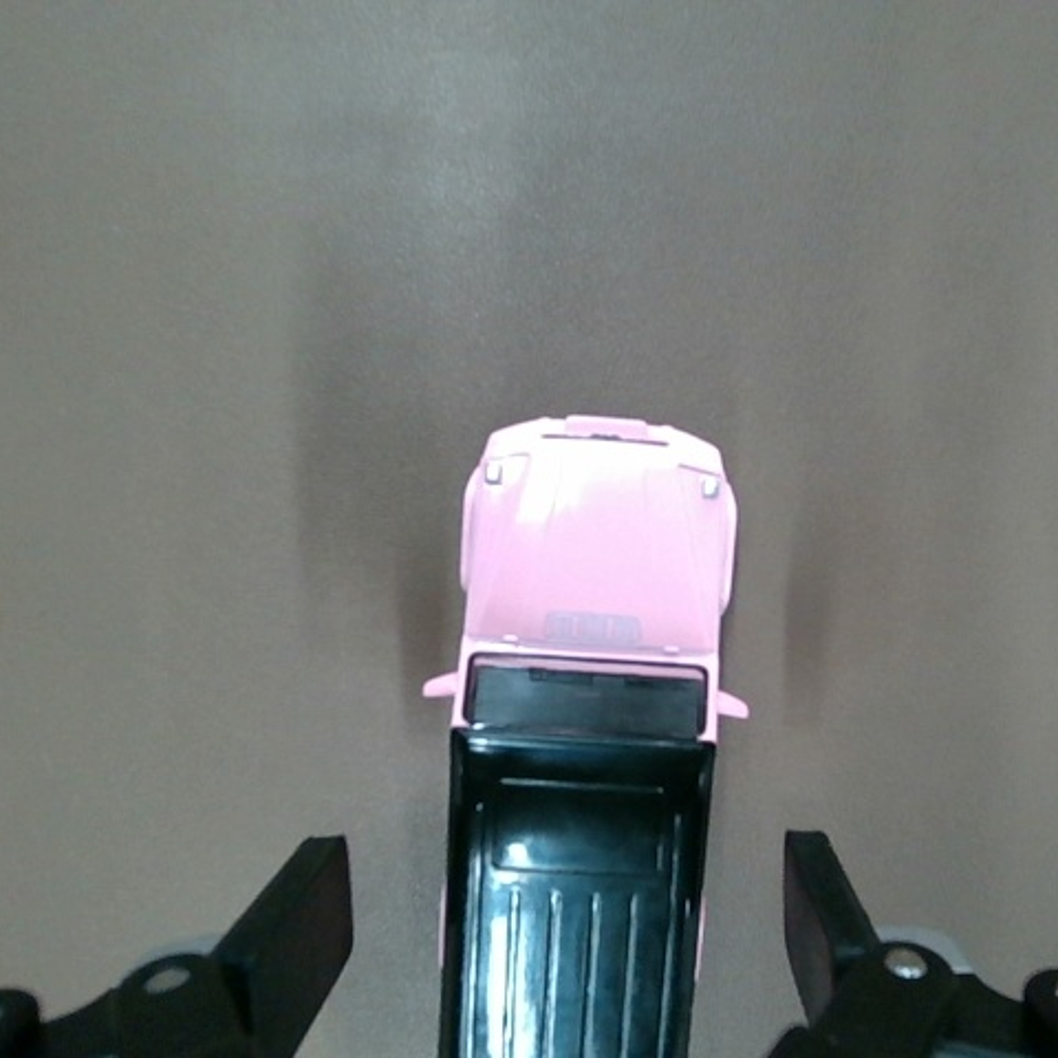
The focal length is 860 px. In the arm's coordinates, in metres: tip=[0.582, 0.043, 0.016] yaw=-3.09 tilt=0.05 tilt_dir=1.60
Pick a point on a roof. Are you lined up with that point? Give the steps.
Roof: at (571, 926)
Spot straight below the gripper: (570, 861)
Error right in the image ≈ 0.001 m
Error up in the image ≈ 0.000 m
Image right, in the arm's axes = (cos(yaw), sin(yaw)) = (cos(-3.09), sin(-3.09)) = (-0.999, -0.052)
Image up, in the arm's axes = (-sin(yaw), cos(yaw)) = (0.052, -0.999)
Move = error right × image right + error up × image up = 0.001 × (-0.999, -0.052) + 0.000 × (0.052, -0.999) = (-0.001, 0.000) m
New position = tip + move = (0.582, 0.043) + (-0.001, 0.000) = (0.581, 0.043) m
Length of the move = √((-0.001)² + 0.000²) = 0.001 m
Lined up (within 0.02 m)? 0.001 < 0.02, so yes
